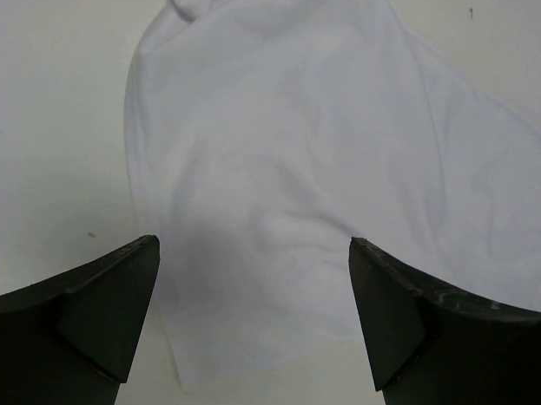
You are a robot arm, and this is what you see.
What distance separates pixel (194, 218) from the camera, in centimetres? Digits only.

30

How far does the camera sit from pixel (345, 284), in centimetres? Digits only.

34

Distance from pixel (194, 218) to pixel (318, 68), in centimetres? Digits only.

17

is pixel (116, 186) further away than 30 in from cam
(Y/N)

N.

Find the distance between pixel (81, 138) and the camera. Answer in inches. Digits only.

11

